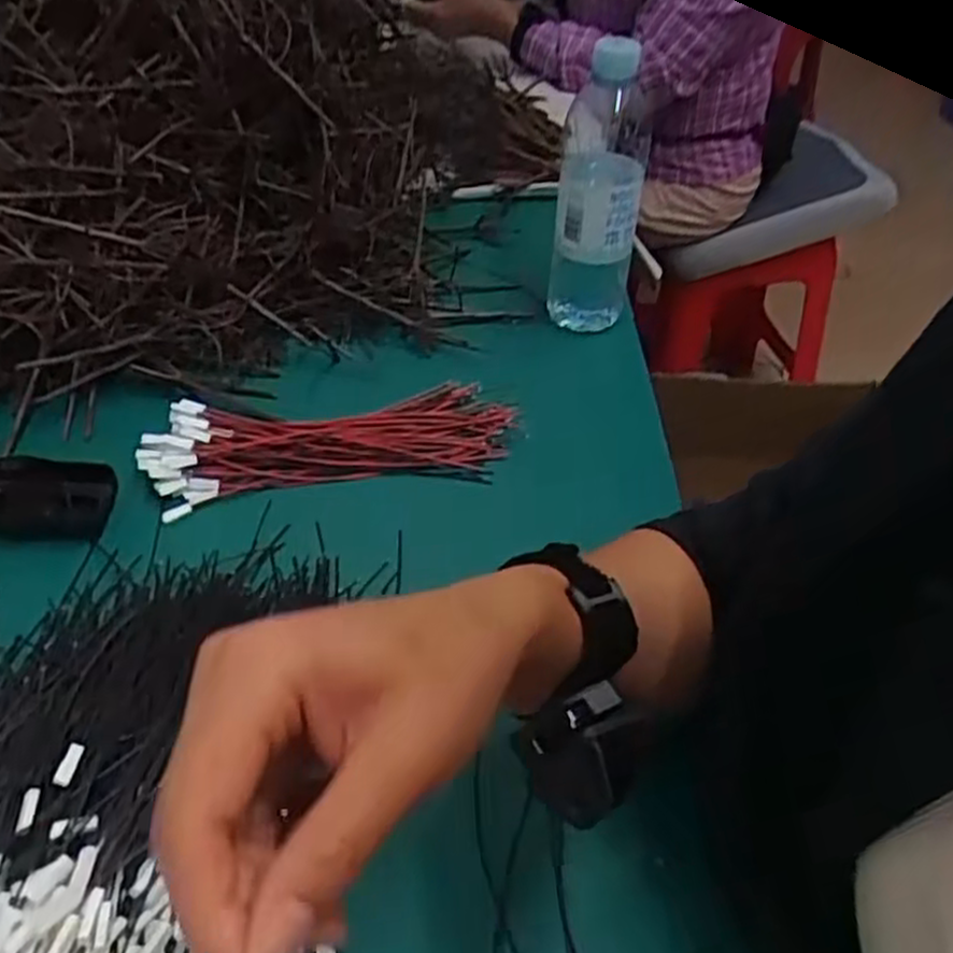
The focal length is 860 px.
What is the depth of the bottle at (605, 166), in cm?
68.6
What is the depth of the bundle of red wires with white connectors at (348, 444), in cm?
61.6
